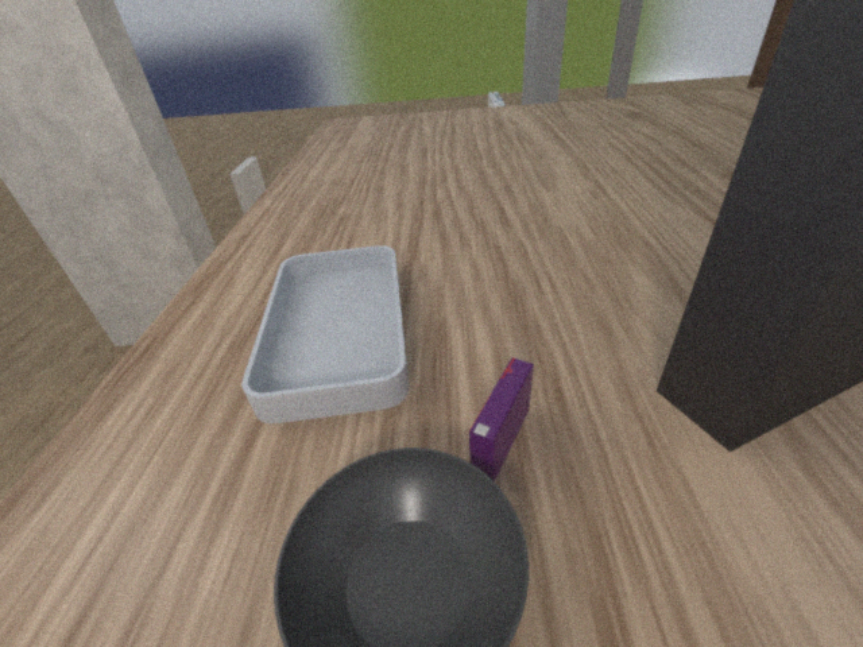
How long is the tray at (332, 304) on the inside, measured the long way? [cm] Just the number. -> 17.3
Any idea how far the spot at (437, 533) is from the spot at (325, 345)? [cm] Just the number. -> 16.8
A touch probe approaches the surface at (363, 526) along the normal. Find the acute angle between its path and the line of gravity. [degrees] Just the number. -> 39
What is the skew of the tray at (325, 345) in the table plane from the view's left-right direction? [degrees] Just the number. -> 83
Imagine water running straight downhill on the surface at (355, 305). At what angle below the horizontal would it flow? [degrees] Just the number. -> 0
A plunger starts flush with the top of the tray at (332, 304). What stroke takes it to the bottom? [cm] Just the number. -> 2.2
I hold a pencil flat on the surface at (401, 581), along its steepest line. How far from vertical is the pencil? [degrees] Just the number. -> 90
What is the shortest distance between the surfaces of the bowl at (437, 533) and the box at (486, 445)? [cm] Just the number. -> 1.0
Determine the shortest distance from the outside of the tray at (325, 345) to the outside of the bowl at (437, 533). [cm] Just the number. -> 5.5
